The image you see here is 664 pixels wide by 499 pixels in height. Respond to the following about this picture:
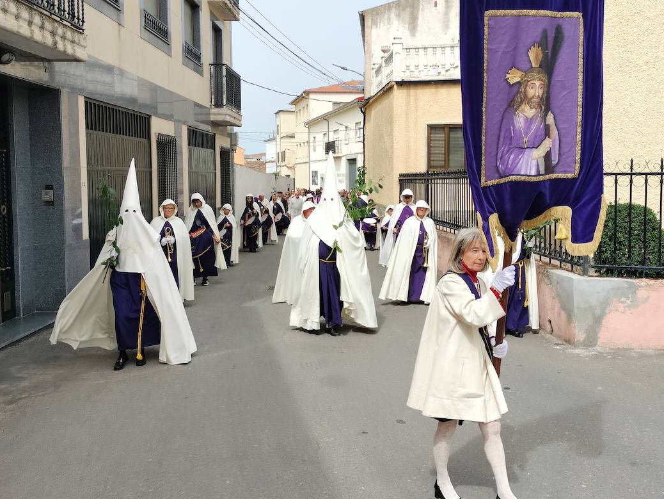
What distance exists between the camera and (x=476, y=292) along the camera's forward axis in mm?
3838

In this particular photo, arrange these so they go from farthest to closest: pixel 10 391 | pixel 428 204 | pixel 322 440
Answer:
pixel 428 204 → pixel 10 391 → pixel 322 440

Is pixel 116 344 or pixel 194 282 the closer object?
pixel 116 344

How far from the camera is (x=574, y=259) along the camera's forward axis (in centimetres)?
795

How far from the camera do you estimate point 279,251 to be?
21.2 metres

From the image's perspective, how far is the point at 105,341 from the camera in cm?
765

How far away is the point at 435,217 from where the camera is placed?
51.4 ft

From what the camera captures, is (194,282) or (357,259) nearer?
(357,259)

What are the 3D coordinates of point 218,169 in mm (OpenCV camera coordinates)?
(-3589, -2538, 21157)

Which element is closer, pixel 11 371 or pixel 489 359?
pixel 489 359

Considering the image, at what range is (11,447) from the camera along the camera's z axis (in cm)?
508

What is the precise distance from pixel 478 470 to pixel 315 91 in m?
60.1

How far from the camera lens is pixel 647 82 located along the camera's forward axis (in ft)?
31.5

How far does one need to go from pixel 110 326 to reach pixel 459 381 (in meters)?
5.05

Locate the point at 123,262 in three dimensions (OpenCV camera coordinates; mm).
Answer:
(-2211, 139, 7163)

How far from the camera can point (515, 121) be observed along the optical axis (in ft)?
13.9

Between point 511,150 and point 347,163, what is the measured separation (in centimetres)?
4141

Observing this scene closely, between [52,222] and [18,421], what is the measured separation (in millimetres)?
4542

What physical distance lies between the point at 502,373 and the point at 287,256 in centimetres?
533

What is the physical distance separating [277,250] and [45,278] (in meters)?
12.2

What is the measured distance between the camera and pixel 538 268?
859cm

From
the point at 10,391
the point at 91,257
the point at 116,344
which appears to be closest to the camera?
the point at 10,391

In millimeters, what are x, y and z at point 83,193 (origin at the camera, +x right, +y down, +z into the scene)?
(-3822, -862, 10383)
